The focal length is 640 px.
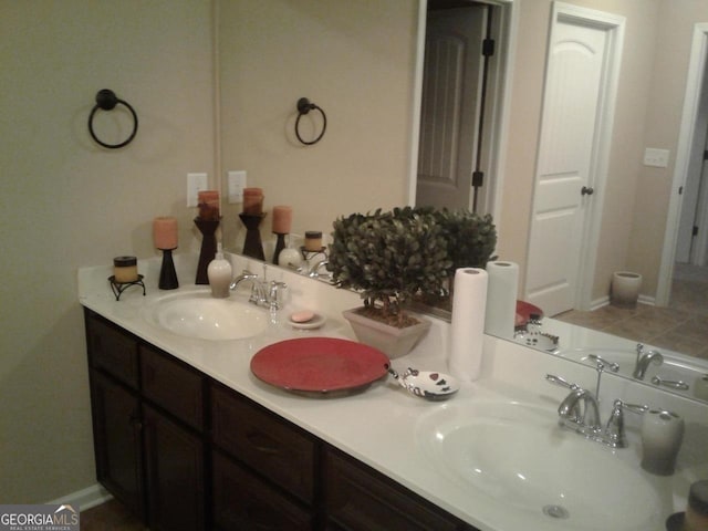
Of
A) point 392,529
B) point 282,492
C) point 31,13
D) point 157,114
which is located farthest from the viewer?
point 157,114

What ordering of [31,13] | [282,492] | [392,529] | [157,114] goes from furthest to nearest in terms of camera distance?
[157,114], [31,13], [282,492], [392,529]

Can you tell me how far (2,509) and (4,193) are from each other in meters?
1.07

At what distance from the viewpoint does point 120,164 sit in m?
2.27

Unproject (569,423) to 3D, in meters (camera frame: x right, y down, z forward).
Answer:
(0.48, 0.35, 1.42)

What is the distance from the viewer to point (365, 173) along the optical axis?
2162mm

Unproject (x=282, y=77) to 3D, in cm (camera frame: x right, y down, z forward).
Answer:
(-26, -69, 237)

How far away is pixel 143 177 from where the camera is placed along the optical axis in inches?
92.2

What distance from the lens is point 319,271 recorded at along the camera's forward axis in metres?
2.22

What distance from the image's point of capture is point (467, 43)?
5.70 feet

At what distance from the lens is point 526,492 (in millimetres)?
1354

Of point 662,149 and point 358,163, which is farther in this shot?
point 358,163

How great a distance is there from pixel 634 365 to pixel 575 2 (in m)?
0.86

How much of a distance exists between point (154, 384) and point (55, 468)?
700 mm

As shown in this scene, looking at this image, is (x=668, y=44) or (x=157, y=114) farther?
(x=157, y=114)

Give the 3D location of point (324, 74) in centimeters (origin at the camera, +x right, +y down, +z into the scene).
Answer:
(-10, -68, 228)

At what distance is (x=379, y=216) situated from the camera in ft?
5.88

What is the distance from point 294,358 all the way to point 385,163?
73 centimetres

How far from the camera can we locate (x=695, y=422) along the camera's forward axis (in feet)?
4.33

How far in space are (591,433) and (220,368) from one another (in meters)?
0.93

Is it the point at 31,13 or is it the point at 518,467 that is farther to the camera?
the point at 31,13

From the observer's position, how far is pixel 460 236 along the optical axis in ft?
5.73

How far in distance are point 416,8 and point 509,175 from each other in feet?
1.98
